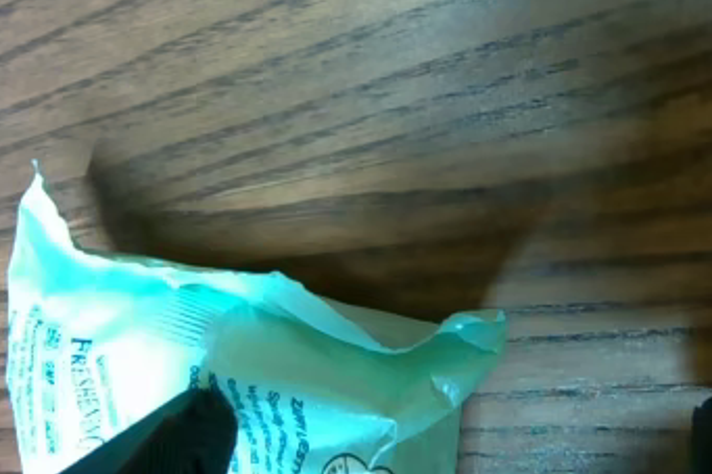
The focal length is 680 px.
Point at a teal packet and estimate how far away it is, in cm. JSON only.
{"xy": [345, 381], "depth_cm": 9.2}
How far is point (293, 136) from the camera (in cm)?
11.2
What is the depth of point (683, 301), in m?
0.103
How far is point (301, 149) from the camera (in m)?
0.112
